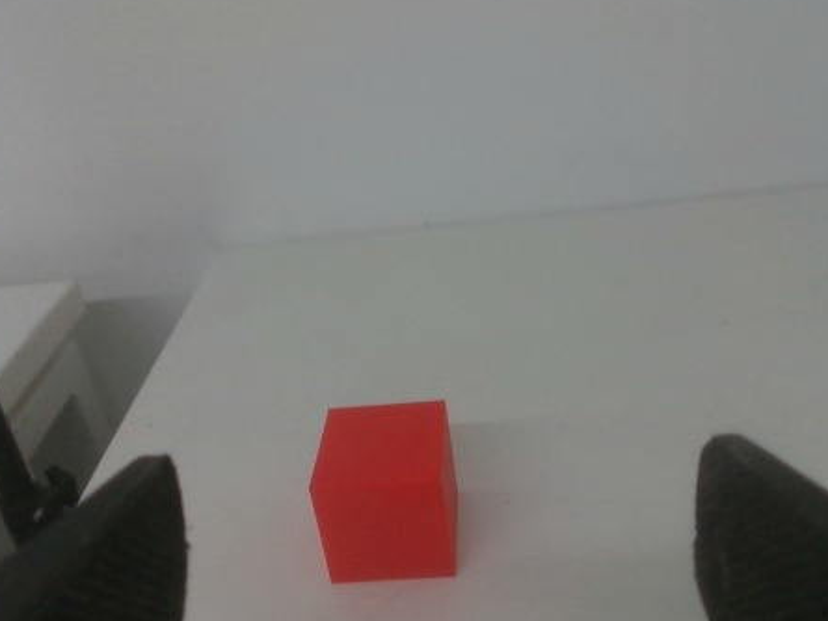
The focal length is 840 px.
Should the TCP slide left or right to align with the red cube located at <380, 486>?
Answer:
left
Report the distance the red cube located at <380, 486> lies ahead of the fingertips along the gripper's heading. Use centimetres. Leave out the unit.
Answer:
17.9
